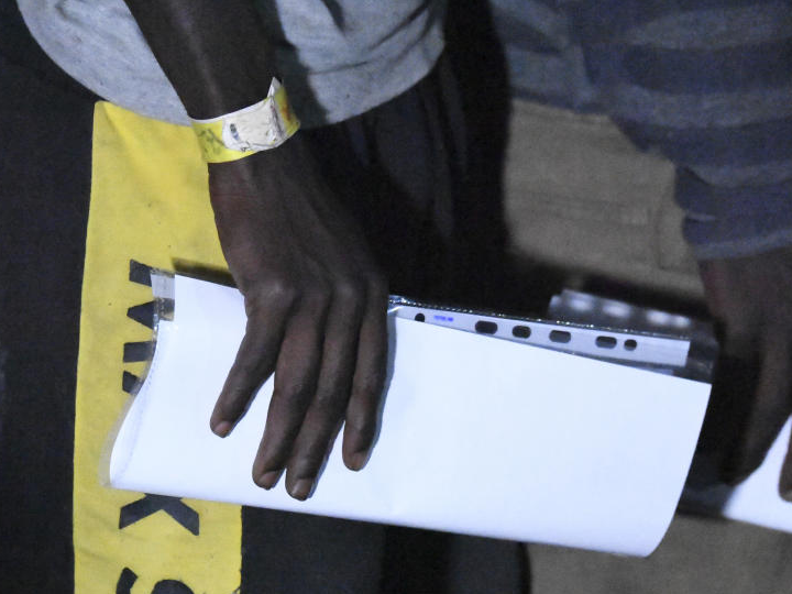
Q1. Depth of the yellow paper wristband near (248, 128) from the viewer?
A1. approx. 26.4 in

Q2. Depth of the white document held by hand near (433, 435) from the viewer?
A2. approx. 28.0 in

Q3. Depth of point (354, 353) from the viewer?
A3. approx. 27.0 in

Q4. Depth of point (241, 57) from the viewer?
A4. approx. 26.0 in

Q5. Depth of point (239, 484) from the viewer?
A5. approx. 27.9 in

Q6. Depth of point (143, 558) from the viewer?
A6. approx. 30.3 in

